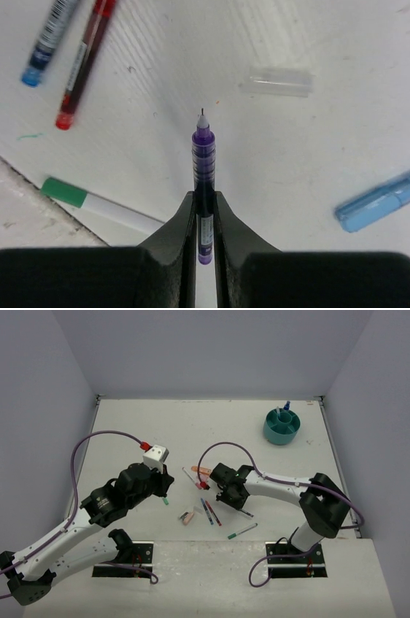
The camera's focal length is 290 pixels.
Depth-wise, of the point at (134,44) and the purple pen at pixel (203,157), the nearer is the purple pen at pixel (203,157).
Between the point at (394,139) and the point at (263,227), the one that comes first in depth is the point at (394,139).
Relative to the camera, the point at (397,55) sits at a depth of 174 mm.
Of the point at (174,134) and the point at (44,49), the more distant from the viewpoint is the point at (174,134).
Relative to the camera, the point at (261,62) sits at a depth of 171 mm.
